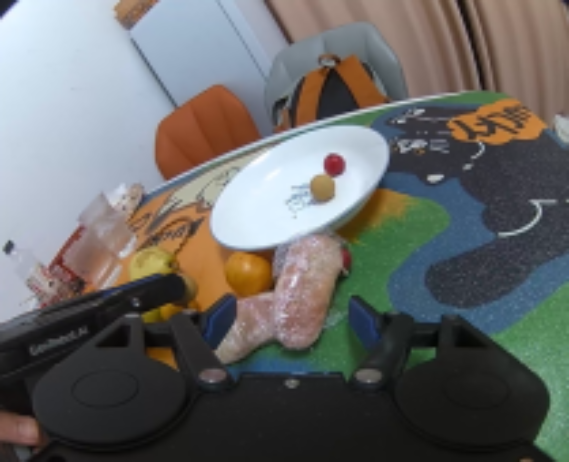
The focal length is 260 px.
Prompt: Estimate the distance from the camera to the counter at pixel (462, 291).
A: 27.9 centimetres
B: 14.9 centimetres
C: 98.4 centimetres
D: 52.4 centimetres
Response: B

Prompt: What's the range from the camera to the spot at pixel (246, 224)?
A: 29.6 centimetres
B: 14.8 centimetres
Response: A

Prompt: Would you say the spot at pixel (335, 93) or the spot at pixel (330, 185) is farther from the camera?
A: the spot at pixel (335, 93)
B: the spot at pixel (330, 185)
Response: A

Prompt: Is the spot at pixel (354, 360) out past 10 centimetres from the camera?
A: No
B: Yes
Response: B

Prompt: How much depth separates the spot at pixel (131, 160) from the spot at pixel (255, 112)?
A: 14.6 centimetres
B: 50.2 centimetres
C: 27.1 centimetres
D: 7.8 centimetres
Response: A

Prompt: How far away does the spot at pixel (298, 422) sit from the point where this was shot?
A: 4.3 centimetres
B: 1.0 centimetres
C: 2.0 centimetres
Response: A

